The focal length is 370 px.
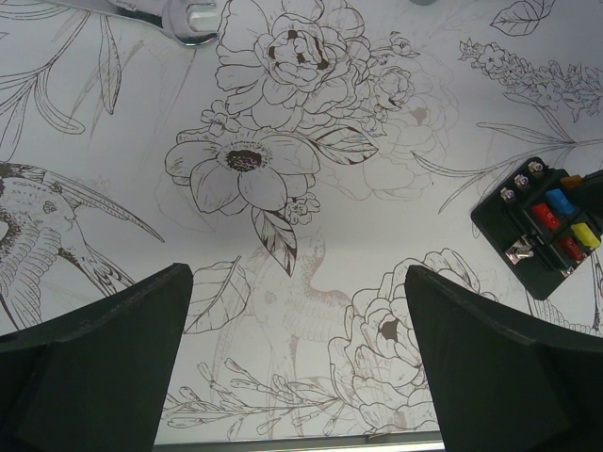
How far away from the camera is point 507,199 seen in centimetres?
26.4

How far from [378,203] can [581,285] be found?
175mm

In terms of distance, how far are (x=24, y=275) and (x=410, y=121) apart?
0.896 feet

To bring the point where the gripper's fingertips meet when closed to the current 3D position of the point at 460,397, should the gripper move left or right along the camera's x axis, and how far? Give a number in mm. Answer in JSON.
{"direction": "right", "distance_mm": 49}

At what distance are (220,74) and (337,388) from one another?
8.91 inches

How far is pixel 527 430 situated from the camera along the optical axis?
71 millimetres

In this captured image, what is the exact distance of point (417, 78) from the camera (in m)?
0.264

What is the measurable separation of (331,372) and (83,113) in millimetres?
234

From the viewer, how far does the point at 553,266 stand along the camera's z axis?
0.262 m

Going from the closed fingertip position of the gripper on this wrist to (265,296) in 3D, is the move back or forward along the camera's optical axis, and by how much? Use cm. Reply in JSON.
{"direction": "forward", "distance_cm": 9.7}

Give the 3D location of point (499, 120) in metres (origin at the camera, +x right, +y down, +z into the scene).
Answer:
(0.148, -0.080, 0.273)

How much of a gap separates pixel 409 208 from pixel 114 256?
20.0cm

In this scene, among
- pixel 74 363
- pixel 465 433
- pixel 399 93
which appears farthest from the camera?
pixel 399 93

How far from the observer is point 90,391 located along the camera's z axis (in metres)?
0.080

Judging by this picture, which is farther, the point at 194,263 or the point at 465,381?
the point at 194,263

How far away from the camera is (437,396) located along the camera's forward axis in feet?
0.378

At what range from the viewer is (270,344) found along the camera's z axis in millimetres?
246

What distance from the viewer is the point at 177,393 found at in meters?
0.238

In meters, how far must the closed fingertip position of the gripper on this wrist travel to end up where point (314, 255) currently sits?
0.103

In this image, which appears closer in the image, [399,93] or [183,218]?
[183,218]

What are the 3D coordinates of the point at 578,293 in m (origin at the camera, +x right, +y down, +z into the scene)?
(0.212, 0.051, 0.280)

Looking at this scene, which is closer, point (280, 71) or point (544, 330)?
point (544, 330)

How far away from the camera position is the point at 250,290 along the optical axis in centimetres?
24.5

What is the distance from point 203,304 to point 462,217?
0.192 meters

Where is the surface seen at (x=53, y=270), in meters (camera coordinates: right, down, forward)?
(-0.155, 0.027, 0.228)

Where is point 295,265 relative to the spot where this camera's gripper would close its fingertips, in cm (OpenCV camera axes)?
(0.2, 0.8, 10.0)

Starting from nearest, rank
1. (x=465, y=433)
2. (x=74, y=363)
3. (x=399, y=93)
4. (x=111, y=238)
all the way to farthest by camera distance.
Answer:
(x=74, y=363), (x=465, y=433), (x=111, y=238), (x=399, y=93)
